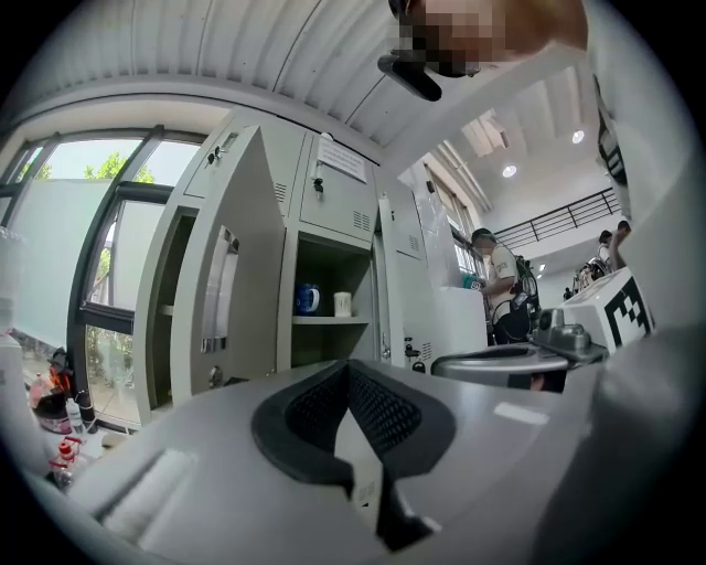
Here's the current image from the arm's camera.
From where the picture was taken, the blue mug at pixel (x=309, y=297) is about 44.2 centimeters away.
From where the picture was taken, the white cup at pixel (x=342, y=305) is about 41.9 centimeters away.
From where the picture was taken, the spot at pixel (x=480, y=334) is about 76.1 centimeters away.
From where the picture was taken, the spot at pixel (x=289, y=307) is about 34.2 centimeters away.
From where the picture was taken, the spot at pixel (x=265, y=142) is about 38.8 centimeters away.
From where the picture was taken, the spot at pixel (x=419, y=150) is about 134.2 centimeters away.
